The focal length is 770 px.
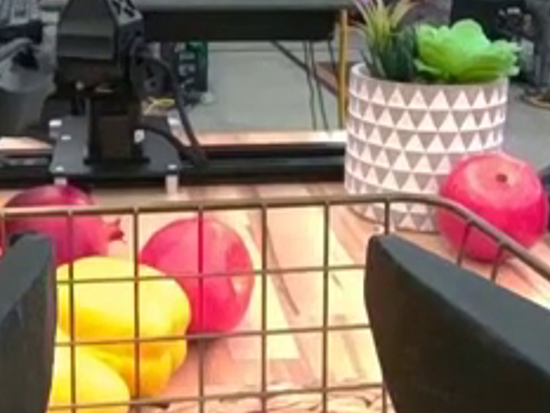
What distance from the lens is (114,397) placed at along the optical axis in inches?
14.98

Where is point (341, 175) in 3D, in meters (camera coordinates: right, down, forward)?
(0.061, -0.031, 0.774)

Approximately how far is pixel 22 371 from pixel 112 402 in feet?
1.011

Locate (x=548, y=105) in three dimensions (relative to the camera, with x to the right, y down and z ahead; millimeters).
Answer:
(1582, -610, 4768)

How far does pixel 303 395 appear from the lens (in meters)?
0.426

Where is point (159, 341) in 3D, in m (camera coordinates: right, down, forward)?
(-0.060, 0.068, 0.397)

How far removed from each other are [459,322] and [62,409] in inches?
12.45

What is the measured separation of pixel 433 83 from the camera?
640 millimetres

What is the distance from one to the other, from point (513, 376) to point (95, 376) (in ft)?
1.071

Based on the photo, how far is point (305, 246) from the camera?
2.027 feet

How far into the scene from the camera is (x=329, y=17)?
1.178 m

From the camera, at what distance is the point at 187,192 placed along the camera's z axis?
71.7 centimetres

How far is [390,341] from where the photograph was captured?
103 mm

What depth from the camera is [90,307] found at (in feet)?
1.308

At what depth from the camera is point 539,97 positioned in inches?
190.29

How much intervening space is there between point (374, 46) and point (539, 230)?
0.194 meters
